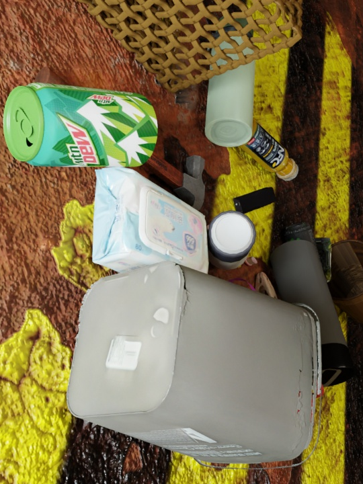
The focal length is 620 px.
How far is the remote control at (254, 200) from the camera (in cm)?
107.0
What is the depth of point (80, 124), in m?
0.61
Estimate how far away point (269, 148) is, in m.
1.08
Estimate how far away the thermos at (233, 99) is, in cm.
101.7
